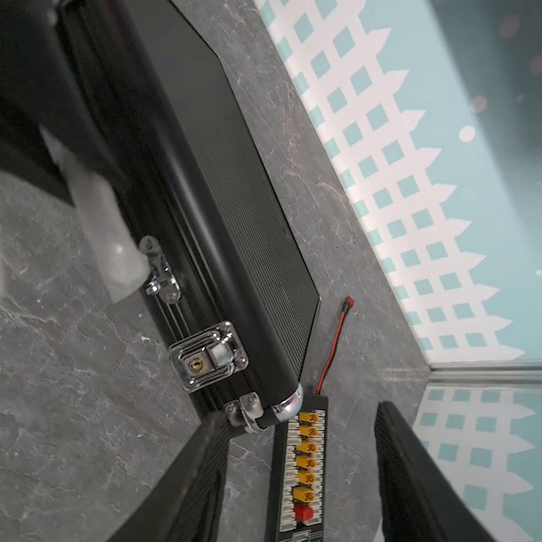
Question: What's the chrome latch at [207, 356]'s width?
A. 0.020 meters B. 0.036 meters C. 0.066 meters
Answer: B

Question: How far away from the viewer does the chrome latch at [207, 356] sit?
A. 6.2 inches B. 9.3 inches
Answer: A

